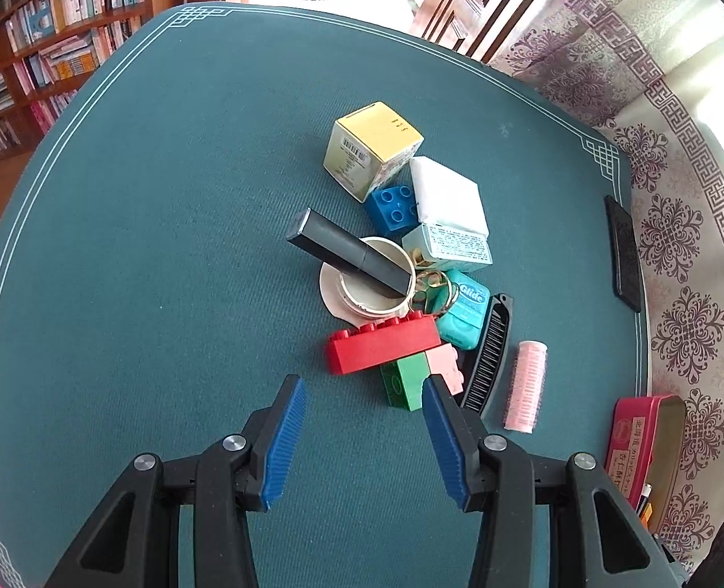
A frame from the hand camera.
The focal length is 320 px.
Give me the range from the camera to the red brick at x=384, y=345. The red brick at x=384, y=345 sits 17.0 centimeters from the camera.
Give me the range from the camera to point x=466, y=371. Point x=466, y=371 sits 20.4 centimeters from the camera.
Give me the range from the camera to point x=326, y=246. Point x=326, y=246 sits 15.7 centimeters from the camera.
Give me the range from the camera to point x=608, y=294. Point x=608, y=294 sits 29.2 centimeters from the camera.
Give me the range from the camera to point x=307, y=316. Point x=307, y=316 sits 19.4 centimeters from the camera.
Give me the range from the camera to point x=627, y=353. Point x=627, y=353 sits 28.2 centimeters from the camera.
